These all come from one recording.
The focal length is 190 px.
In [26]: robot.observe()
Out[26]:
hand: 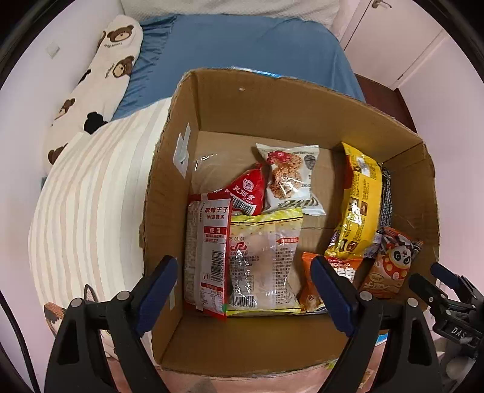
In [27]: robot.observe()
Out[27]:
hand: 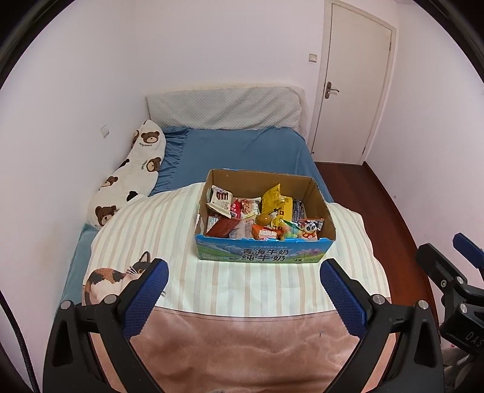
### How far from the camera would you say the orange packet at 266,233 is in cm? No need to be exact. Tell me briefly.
Roughly 47 centimetres from the viewpoint.

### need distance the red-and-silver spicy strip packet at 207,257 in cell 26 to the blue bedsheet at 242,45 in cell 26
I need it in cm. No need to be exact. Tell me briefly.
About 97 centimetres, straight-line.

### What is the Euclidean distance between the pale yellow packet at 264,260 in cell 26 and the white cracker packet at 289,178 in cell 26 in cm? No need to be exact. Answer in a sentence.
I get 9 centimetres.

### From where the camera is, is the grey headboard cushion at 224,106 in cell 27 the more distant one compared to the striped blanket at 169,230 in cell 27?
Yes.

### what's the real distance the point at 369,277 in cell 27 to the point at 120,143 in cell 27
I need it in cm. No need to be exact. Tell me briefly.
Best guess: 164 centimetres.

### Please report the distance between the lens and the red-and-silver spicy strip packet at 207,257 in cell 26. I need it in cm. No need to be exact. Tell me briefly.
18 centimetres.

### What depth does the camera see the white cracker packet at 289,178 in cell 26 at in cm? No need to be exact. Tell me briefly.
Roughly 20 centimetres from the viewpoint.

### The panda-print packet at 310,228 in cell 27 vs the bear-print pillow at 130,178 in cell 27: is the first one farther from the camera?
No.

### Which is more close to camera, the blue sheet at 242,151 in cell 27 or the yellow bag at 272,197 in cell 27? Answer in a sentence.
I'd say the yellow bag.

